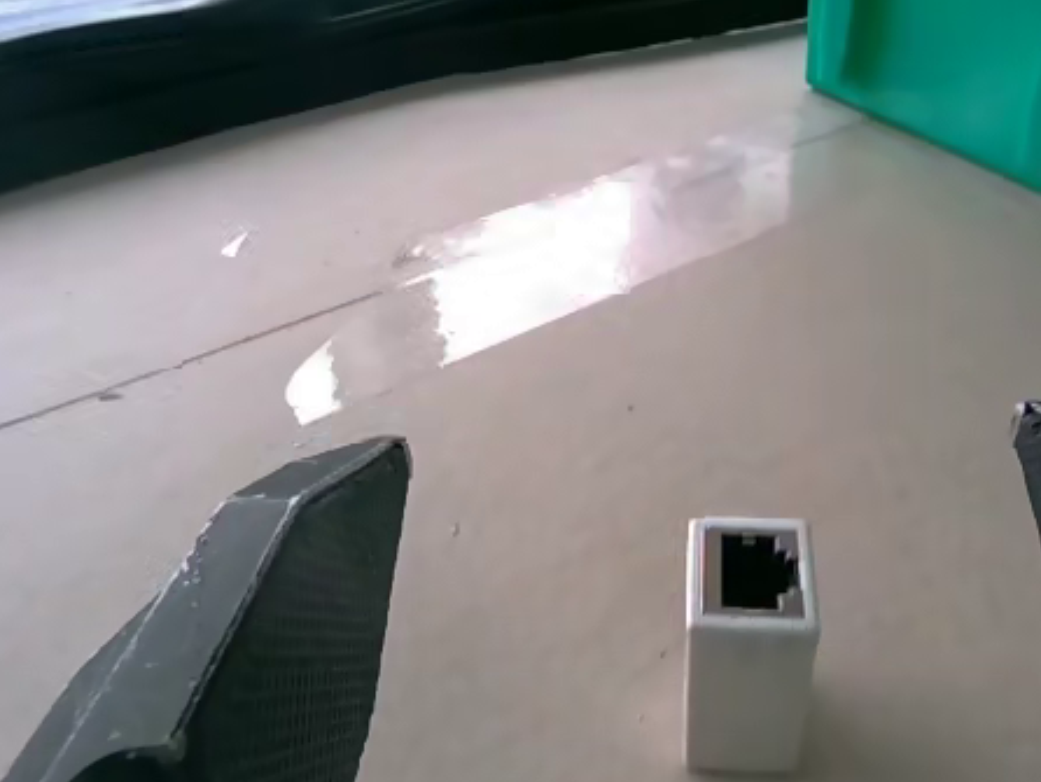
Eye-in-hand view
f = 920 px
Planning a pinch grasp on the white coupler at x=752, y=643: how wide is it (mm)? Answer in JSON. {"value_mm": 17}
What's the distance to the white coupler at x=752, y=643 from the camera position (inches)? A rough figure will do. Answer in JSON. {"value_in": 5}
